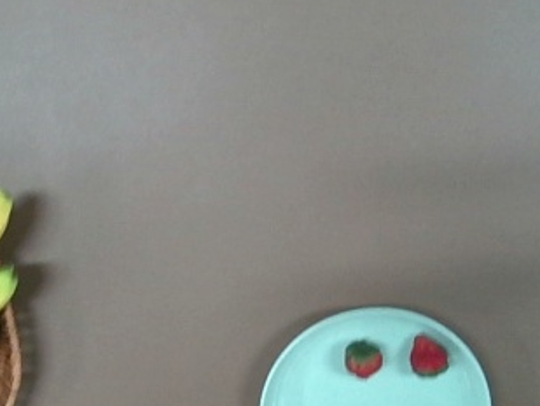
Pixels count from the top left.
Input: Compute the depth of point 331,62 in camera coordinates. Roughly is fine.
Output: That's 22 in.
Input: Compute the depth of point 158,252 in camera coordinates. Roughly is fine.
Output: That's 23 in.
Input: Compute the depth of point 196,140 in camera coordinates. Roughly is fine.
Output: That's 22 in.
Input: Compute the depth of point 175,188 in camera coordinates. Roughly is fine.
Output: That's 23 in.
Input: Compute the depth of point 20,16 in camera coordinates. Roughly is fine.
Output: That's 22 in.
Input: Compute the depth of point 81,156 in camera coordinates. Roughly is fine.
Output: That's 22 in.
